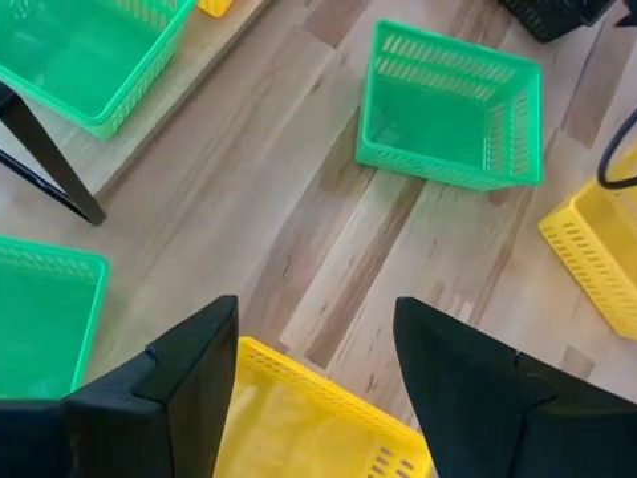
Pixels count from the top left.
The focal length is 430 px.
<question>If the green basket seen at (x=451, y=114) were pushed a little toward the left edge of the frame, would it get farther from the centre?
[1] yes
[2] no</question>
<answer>2</answer>
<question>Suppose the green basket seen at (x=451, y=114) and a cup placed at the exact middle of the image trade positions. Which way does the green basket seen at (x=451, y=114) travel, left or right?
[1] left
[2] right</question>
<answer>1</answer>
